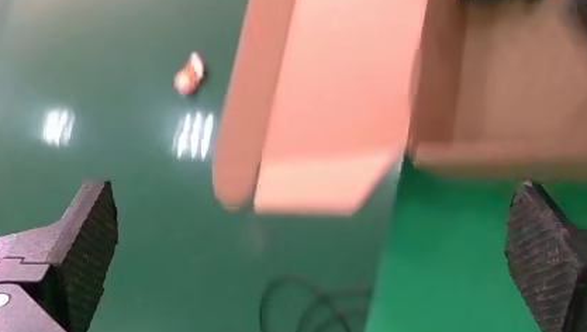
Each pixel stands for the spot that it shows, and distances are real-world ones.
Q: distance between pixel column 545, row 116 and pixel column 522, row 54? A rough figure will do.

4 centimetres

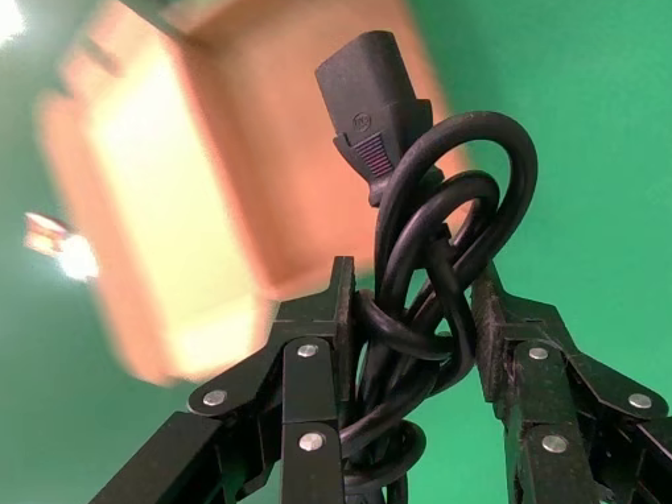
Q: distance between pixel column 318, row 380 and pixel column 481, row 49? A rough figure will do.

33 centimetres

